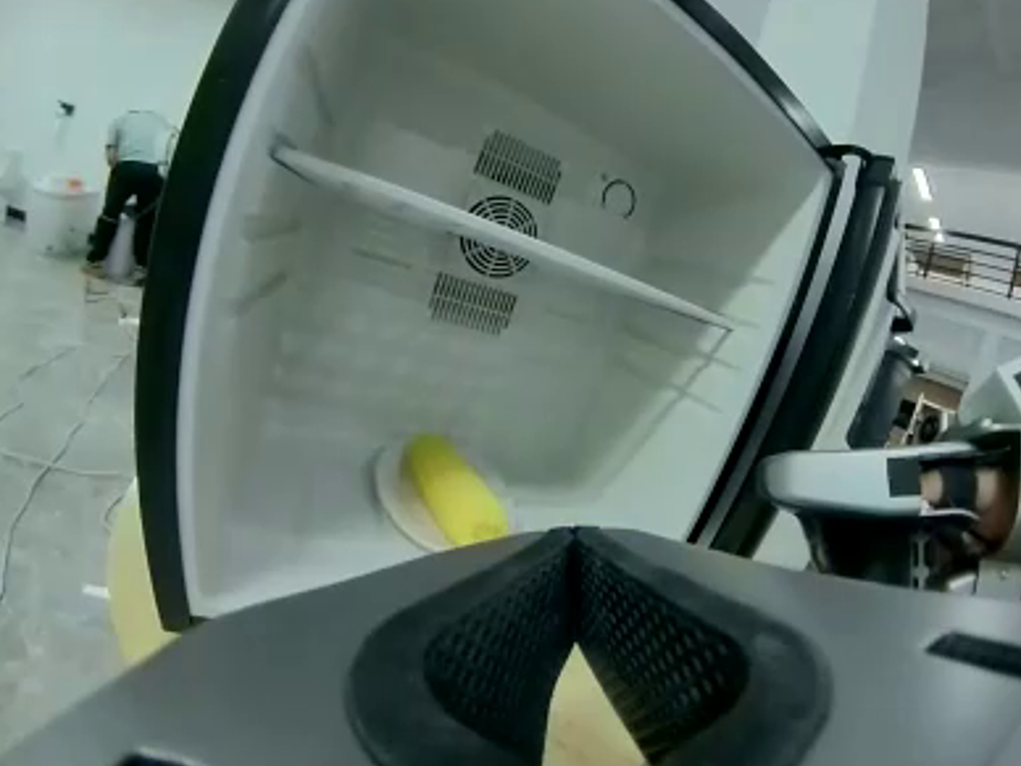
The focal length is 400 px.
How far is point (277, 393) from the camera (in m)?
0.329
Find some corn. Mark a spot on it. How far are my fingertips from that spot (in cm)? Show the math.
Where the fingertips would meet: at (591, 521), depth ≈ 11.0 cm
Corn: at (453, 493), depth ≈ 32.4 cm
Ahead = object depth - fingertip depth = 32.4 - 11.0 = 21.4 cm
Right of the fingertips ≈ -10.3 cm
Down from the fingertips ≈ 8.0 cm
Distance = sqrt(ahead^2 + right^2 + down^2) = sqrt(21.4^2 + (-10.3)^2 + 8.0^2) = 25.1 cm
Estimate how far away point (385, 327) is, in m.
0.366
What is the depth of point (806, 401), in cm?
30.1
